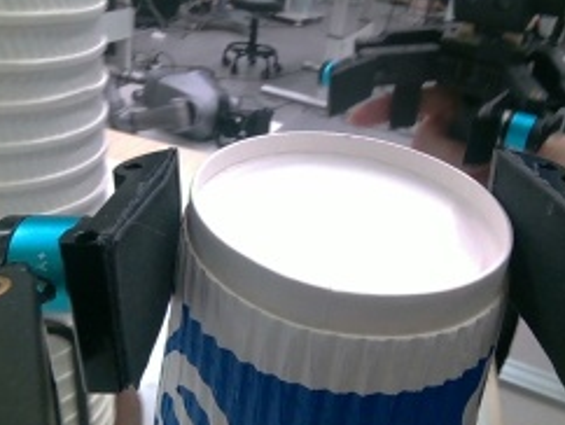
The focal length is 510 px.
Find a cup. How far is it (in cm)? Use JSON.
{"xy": [321, 391], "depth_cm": 7.2}
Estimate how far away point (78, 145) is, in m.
0.192
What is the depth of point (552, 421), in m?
1.187
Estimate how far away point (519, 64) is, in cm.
26.4
